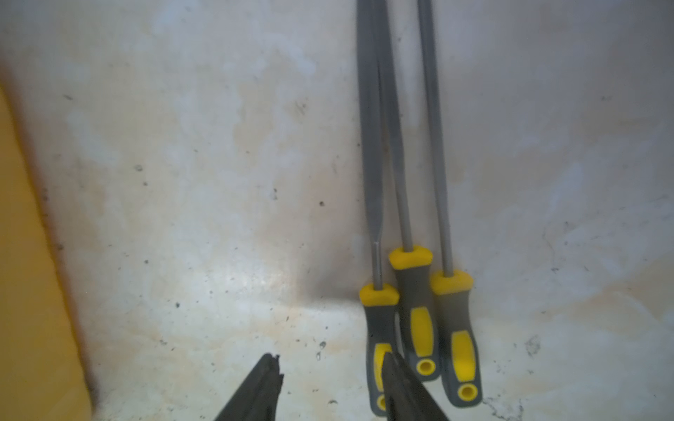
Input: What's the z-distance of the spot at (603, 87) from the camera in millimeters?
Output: Approximately 83 mm.
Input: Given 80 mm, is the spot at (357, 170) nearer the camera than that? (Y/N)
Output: N
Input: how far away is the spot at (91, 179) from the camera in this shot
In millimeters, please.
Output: 104 mm.
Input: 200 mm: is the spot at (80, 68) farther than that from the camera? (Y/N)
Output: N
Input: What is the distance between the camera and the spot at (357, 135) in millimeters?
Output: About 92 mm.
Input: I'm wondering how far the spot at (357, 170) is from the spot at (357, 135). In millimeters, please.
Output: approx 13 mm
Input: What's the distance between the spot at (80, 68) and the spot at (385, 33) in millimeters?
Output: That's roughly 117 mm.
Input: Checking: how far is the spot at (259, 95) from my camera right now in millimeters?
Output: Roughly 91 mm from the viewpoint.
